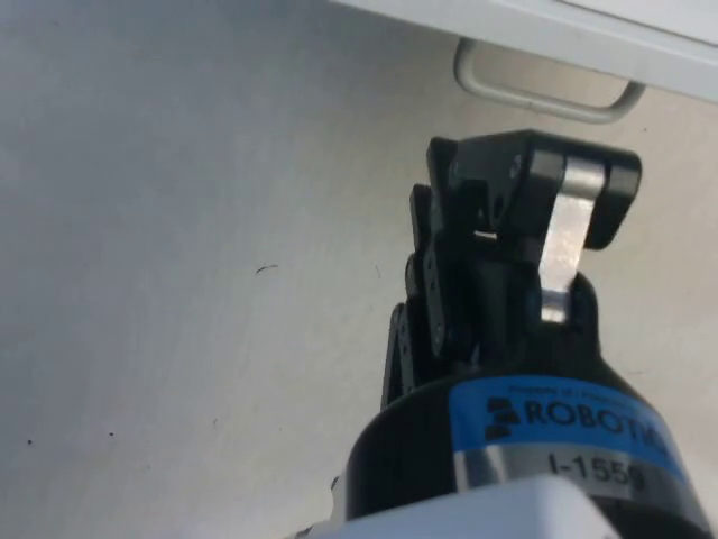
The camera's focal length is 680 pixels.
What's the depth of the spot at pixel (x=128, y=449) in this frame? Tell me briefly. The camera is 51.8 centimetres from the spot at pixel (x=128, y=449).
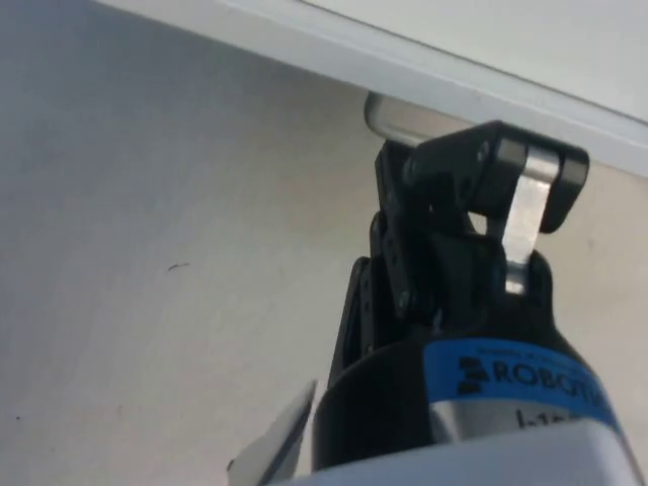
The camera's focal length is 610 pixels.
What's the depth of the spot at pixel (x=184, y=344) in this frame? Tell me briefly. The camera is 49.4 centimetres from the spot at pixel (x=184, y=344).
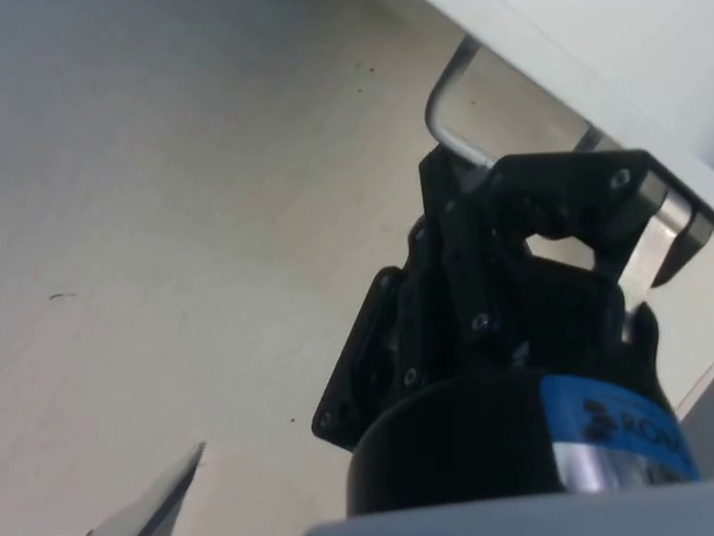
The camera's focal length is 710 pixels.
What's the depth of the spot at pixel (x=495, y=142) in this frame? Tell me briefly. The camera is 55.9 centimetres from the spot at pixel (x=495, y=142).
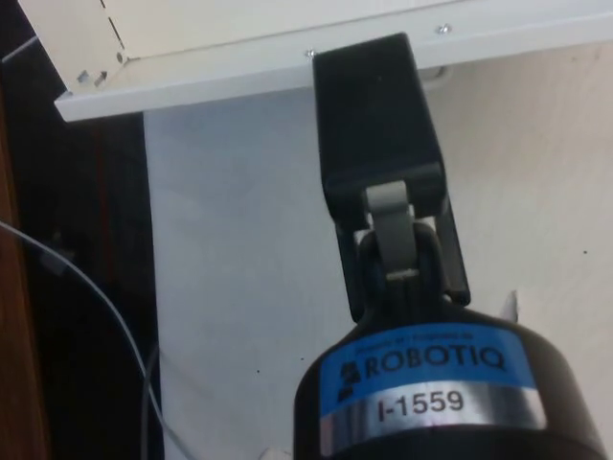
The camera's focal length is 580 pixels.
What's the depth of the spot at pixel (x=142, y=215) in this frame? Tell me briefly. The camera is 157.6 centimetres from the spot at pixel (x=142, y=215).
